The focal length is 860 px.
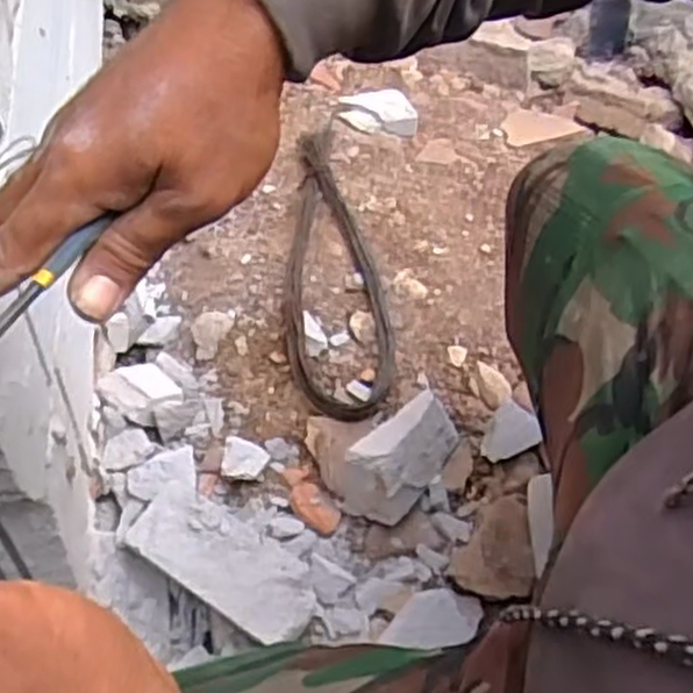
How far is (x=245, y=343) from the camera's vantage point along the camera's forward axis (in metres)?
0.991

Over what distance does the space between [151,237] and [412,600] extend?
0.541 meters

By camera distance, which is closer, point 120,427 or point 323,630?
point 323,630

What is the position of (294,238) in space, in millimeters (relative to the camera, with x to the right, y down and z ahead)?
(-64, -134, 1055)

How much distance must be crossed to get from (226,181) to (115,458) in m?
0.667

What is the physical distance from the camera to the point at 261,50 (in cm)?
31.6

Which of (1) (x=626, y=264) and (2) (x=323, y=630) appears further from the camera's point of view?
(2) (x=323, y=630)

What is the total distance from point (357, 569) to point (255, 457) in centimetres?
16.4

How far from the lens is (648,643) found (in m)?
0.304

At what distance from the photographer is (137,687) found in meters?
0.290

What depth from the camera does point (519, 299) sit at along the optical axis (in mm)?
658

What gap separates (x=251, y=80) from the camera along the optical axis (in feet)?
1.056

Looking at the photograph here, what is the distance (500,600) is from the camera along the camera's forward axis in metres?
0.816

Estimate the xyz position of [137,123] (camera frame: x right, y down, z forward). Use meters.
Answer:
(-0.077, -0.082, 0.311)

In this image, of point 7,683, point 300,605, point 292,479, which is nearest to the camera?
point 7,683

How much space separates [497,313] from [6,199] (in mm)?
734

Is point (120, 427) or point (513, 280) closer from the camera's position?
point (513, 280)

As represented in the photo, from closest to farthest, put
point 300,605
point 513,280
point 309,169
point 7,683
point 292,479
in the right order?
point 7,683, point 513,280, point 300,605, point 292,479, point 309,169

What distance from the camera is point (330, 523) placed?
33.41 inches

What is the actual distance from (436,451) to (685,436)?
19.64 inches

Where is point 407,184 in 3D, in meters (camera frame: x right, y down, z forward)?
(0.080, -0.215, 1.123)

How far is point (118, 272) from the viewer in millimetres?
341

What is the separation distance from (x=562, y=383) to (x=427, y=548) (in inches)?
12.75
